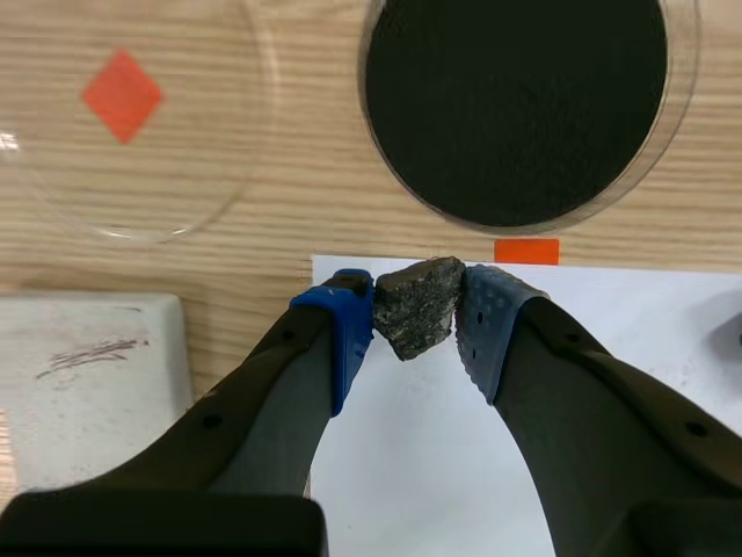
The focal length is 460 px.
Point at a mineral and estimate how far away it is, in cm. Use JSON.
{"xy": [417, 306], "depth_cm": 14.0}
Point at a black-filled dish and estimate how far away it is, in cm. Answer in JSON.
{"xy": [679, 103], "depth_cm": 13.1}
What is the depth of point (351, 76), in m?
0.133
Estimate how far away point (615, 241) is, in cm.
14.1
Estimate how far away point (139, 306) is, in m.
0.143
